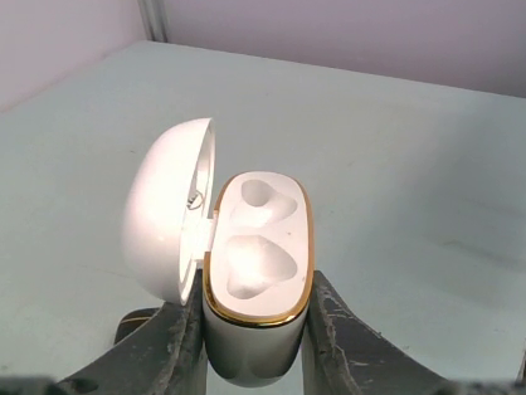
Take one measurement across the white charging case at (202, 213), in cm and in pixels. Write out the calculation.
Actual size ≈ 4.9 cm
Endpoints: (148, 151), (302, 329)
Size in the image = sqrt((302 - 148)^2 + (329 - 151)^2) = 235 px
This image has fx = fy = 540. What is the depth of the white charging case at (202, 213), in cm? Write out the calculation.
Depth = focal length * actual size / size in the image = 540 * 4.9 / 235 = 11.3 cm
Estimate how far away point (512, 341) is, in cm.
37.3
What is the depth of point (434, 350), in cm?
37.3
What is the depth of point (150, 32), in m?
0.932
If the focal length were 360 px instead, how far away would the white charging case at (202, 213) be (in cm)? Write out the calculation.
Depth = focal length * actual size / size in the image = 360 * 4.9 / 235 = 7.5 cm
